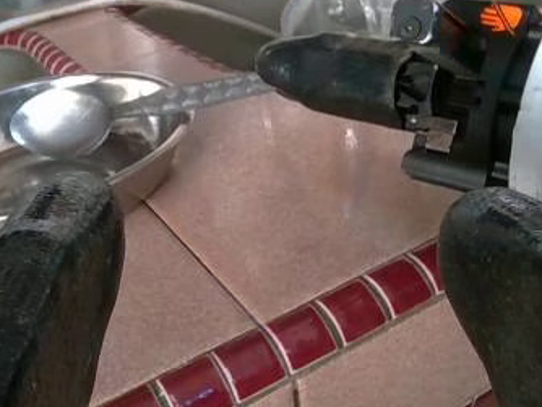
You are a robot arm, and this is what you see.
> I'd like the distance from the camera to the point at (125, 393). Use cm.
Approximately 19.1 centimetres.
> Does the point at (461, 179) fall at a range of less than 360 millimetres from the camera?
yes
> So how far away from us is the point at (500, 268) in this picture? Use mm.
89 millimetres from the camera.
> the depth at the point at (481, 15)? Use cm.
I'd estimate 19.5 centimetres.
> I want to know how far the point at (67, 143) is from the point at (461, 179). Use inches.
Just about 7.3 inches.
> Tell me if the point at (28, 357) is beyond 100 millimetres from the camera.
no
